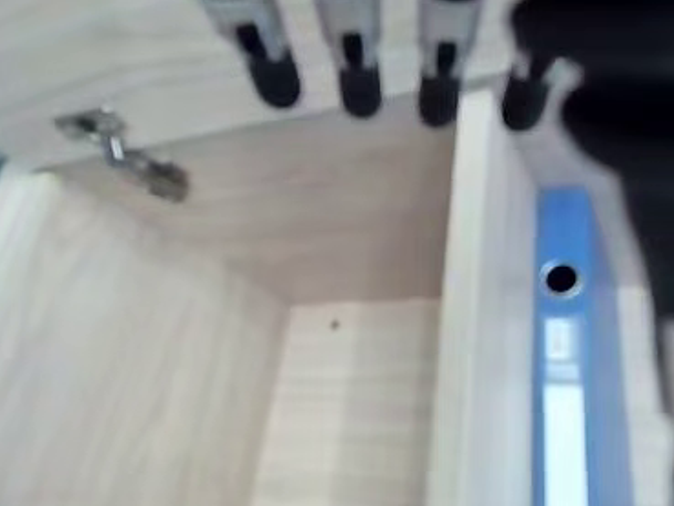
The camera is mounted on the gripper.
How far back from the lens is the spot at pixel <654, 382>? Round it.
Approximately 50cm.
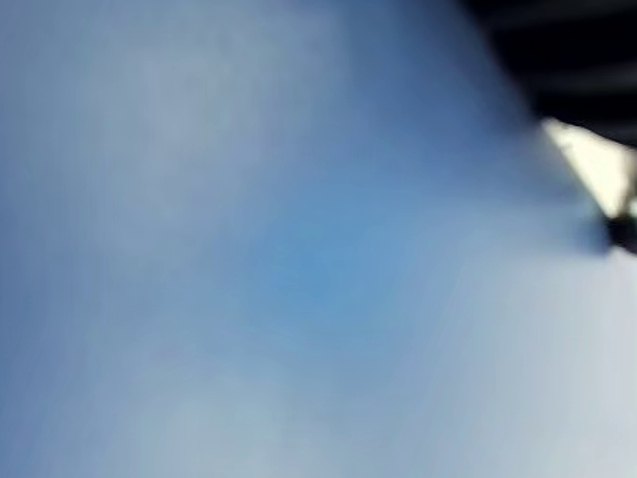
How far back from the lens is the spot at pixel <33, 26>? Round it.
Approximately 4cm.
